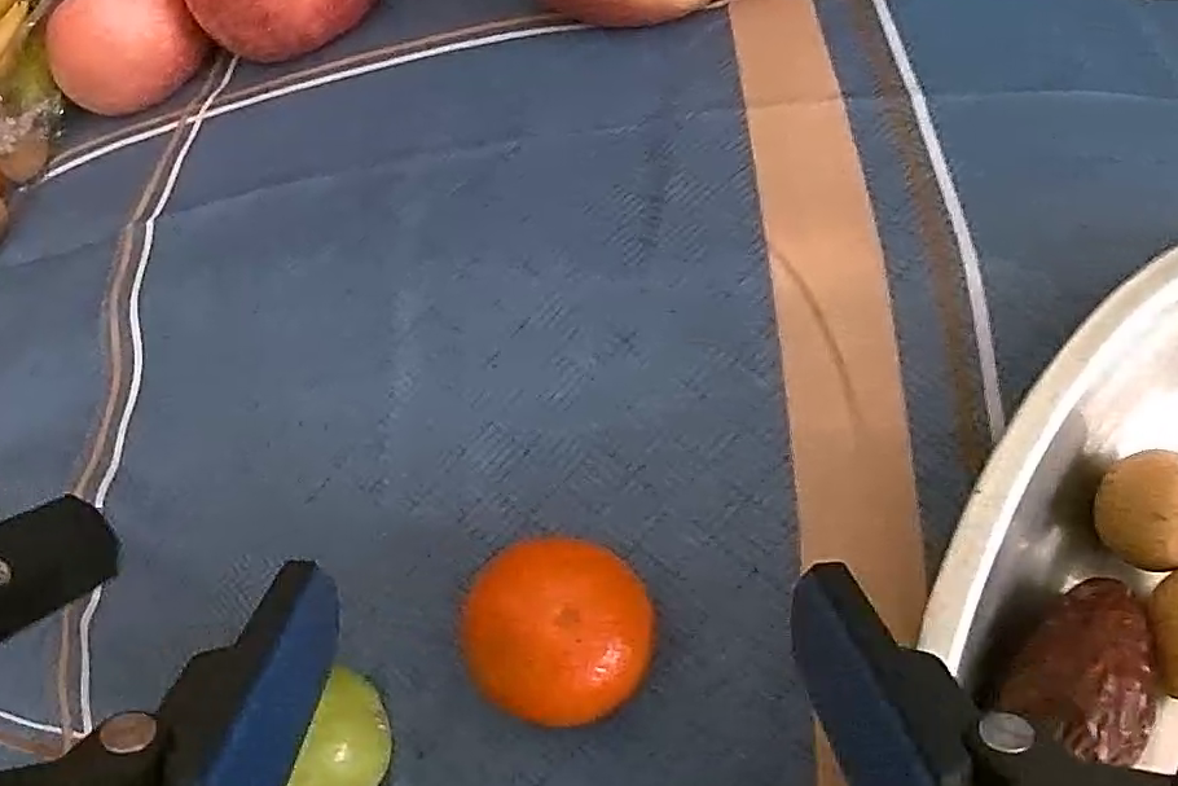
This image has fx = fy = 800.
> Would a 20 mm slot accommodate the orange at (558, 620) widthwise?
no
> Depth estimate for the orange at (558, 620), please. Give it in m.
0.13 m
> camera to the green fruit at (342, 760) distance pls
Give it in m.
0.14 m
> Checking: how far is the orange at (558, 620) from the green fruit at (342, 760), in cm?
5 cm
